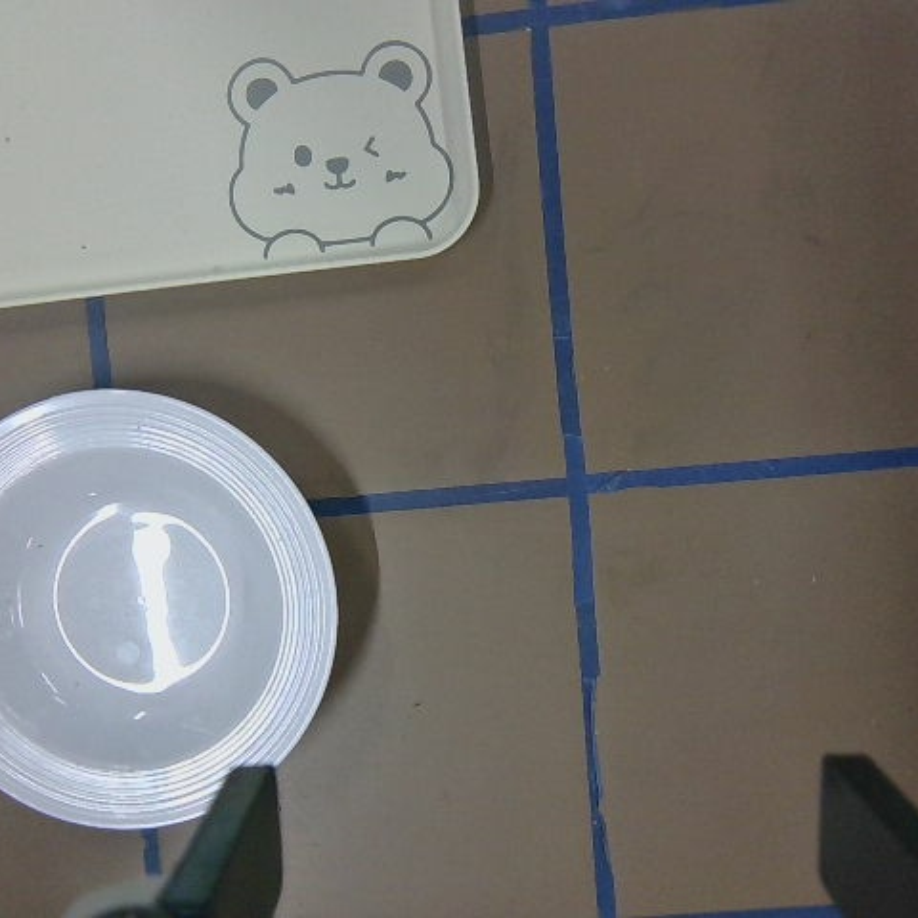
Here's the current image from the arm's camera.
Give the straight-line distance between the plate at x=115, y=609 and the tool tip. 38.0 centimetres
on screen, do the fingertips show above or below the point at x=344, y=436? Below
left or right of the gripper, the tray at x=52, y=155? Left
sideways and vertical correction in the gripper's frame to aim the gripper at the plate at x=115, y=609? 20.8 centimetres left and 5.8 centimetres down
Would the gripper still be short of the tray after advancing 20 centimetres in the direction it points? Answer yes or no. Yes
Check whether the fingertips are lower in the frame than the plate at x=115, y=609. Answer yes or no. Yes
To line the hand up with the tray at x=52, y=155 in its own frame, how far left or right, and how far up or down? 23.6 centimetres left and 18.2 centimetres up
